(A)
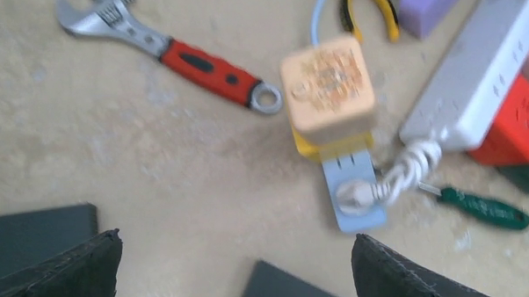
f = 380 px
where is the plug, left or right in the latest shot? right
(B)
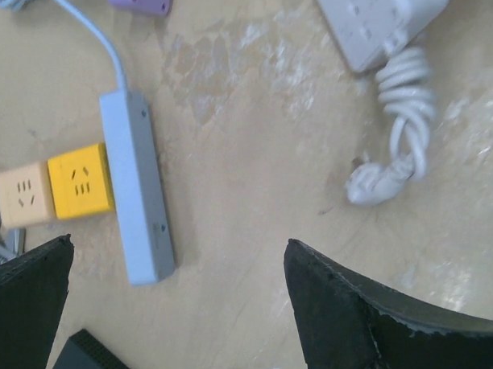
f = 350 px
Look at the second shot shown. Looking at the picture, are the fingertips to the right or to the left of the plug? right
